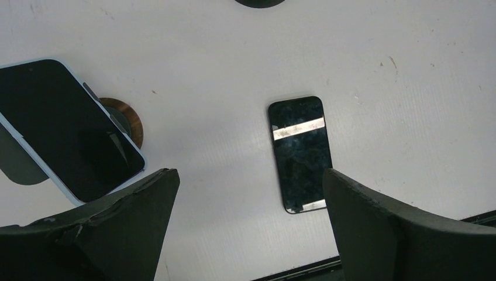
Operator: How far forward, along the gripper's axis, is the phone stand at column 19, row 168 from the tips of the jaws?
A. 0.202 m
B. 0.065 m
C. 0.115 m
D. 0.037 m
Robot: D
